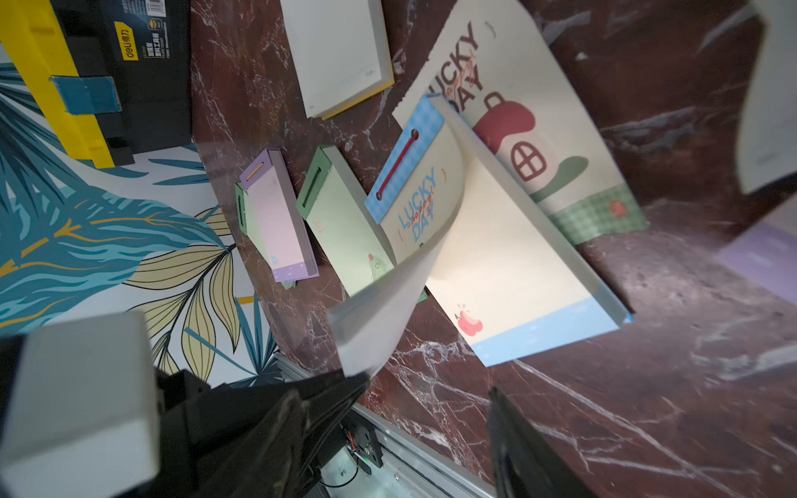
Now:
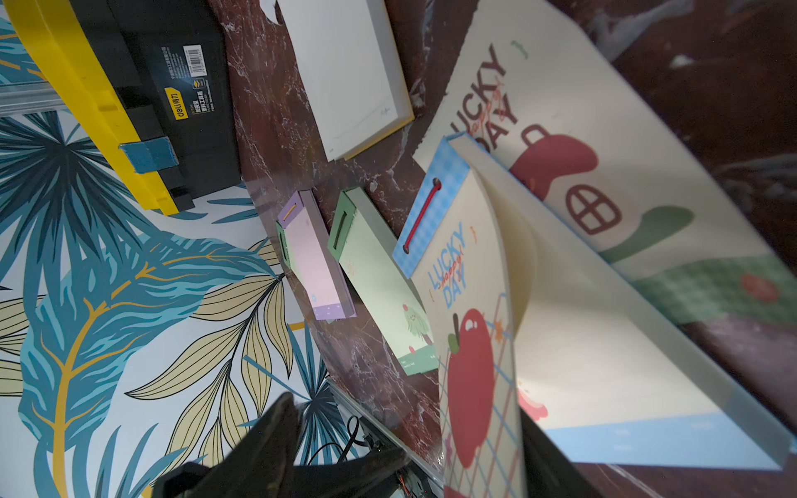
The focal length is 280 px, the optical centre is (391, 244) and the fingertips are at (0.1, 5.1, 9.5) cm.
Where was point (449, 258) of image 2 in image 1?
[420, 199]
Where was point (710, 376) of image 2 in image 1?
[585, 273]
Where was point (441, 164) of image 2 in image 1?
[420, 117]
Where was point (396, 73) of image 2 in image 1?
[382, 39]
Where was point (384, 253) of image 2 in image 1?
[355, 206]
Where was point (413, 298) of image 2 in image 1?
[379, 245]
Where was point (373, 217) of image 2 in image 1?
[346, 173]
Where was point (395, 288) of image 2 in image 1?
[362, 239]
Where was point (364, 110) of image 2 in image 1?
[350, 69]
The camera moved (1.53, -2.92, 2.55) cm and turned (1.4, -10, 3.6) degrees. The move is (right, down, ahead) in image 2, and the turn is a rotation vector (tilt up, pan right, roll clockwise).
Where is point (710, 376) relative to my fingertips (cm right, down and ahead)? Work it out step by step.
Same point in image 1: (585, 273)
Lens distortion: small
Corrected for the turn = (585, 273) rotated by (-1.4, 10, -3.6) degrees = (671, 269)
Shift in y = 269 - 376 = -107 px
Pixels from centre = 269 - 244 = 25 px
Depth = (focal length * move down - pixels from centre * move ahead) / shift = (280 * (-2.92) - 25 * 2.55) / (-107) = (-817.6 - 63.75) / (-107) = -881.35 / (-107) = 8.2 cm
Right of the camera ~ 9.4 cm
Down from the camera ~ 3.6 cm
Offset = (right, down, depth) - fingertips = (9.4, 3.6, 8.2) - (0.1, 5.1, 9.5) = (9.3, -1.5, -1.3) cm
Between the fingers? no
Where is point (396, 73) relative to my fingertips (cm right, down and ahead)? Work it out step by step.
Same point in image 1: (382, 39)
Lens distortion: small, but non-square pixels can throw off triangulation
Depth ~ 14.6 cm
Right of the camera ~ 0.3 cm
Down from the camera ~ -8.3 cm
Offset = (right, down, depth) - fingertips = (0.3, -8.3, 14.6) - (0.1, 5.1, 9.5) = (0.2, -13.4, 5.1) cm
Between the fingers? no
